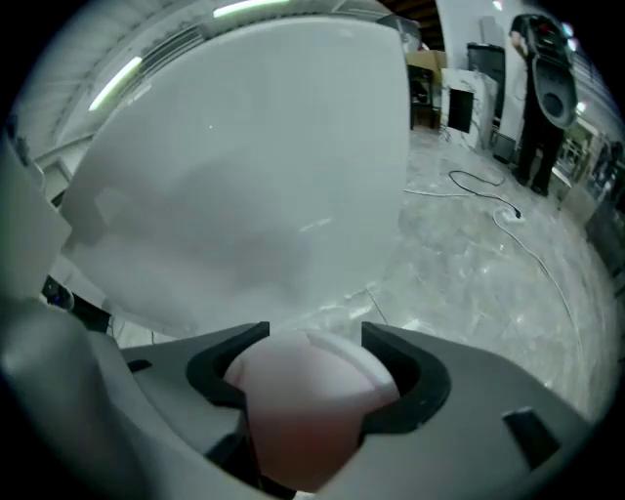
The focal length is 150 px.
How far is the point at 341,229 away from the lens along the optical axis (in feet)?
0.79

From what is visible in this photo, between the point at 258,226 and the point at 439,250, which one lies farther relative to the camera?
the point at 439,250

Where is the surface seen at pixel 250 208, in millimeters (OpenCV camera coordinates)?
(-72, -48, 155)

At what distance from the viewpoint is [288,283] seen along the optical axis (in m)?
0.30

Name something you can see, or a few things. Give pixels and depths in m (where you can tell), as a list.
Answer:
- bottle (310, 405)
- tub wall (254, 167): 0.126 m

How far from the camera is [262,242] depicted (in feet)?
0.65

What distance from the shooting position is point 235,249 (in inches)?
7.36

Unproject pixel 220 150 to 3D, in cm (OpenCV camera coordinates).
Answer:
(-8.3, -8.9, 10.2)

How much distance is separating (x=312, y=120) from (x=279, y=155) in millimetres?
46

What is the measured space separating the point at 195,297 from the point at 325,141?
0.32 metres

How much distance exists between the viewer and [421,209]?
1.962 ft

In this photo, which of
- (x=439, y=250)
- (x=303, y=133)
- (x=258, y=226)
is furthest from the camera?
(x=439, y=250)

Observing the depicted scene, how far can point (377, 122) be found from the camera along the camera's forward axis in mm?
129

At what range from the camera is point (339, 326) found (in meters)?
0.41

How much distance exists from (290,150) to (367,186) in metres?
0.12

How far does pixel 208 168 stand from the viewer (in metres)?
0.11

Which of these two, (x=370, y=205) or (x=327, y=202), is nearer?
(x=327, y=202)

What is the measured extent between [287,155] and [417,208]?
0.71m
